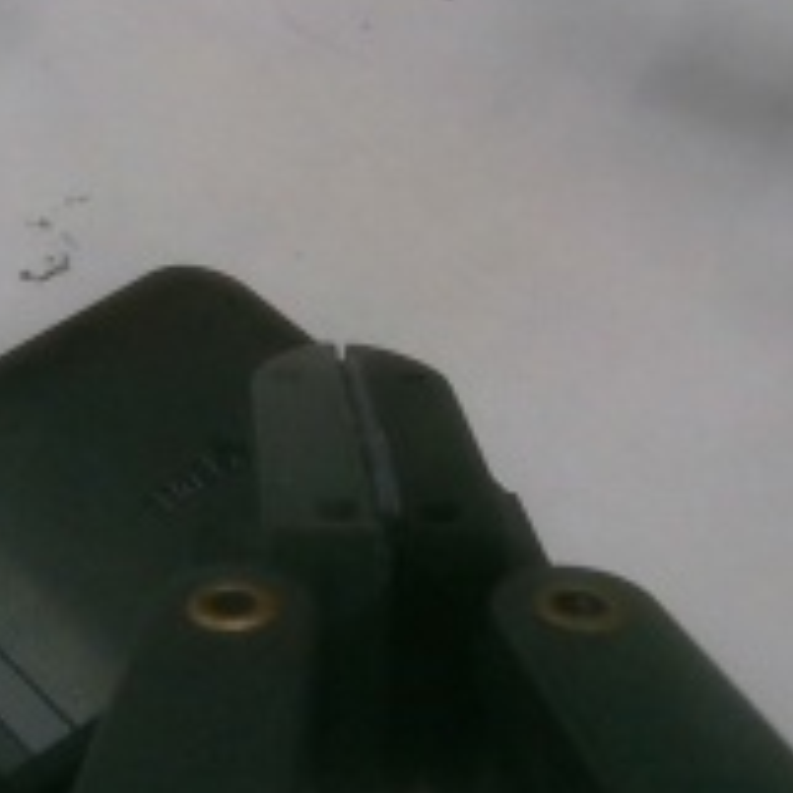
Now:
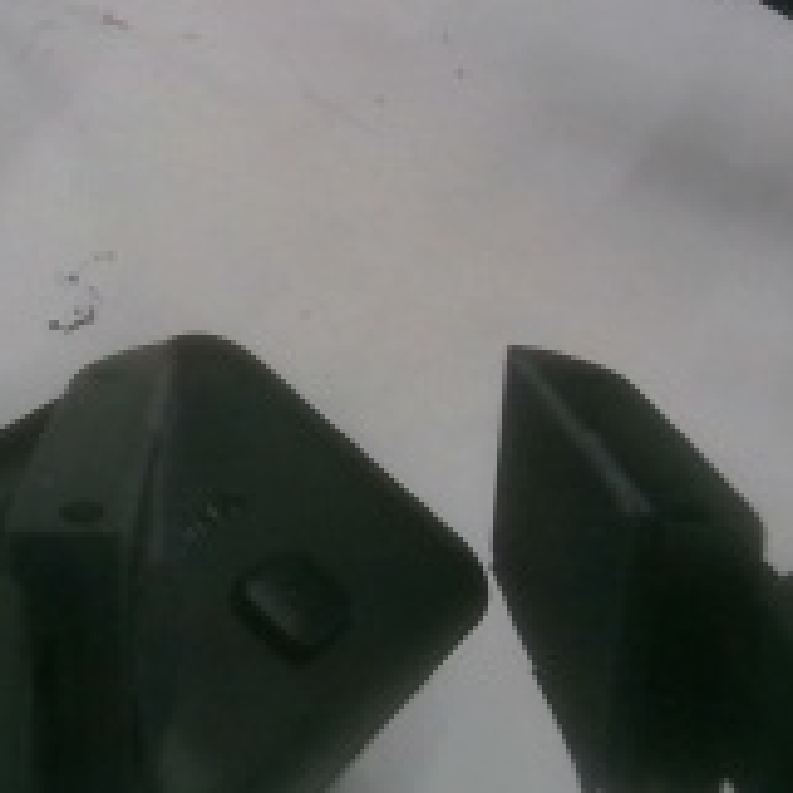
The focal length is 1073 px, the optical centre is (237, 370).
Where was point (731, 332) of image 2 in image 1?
[747, 259]
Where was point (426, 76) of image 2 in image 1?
[412, 1]
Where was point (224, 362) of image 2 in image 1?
[214, 298]
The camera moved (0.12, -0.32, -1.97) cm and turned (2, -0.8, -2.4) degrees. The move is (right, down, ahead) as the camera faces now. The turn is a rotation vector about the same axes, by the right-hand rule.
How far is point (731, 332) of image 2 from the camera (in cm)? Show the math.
Match in image 1: (747, 259)
Lens distortion: small
Corrected for the turn = (747, 259) rotated by (-2, 0.8, 2.4) degrees = (768, 318)
Shift in x = 768 - 731 = 37 px
Pixels from centre = 768 - 237 = 531 px
Depth = (focal length * move right - pixels from centre * move ahead) / shift = (1073 * 0.12 - 531 * (-1.97)) / 37 = (128.76 - (-1046.07)) / 37 = 1174.83 / 37 = 31.8 cm
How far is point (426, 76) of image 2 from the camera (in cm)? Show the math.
Match in image 1: (412, 1)
Lens distortion: small
Corrected for the turn = (412, 1) rotated by (-2, 0.8, 2.4) degrees = (440, 49)
Shift in y = 49 - 76 = -27 px
Pixels from centre = 49 - 370 = -321 px
Depth = (focal length * move down - pixels from centre * move ahead) / shift = (1073 * (-0.32) - (-321) * (-1.97)) / (-27) = (-343.36 - 632.37) / (-27) = -975.73 / (-27) = 36.1 cm
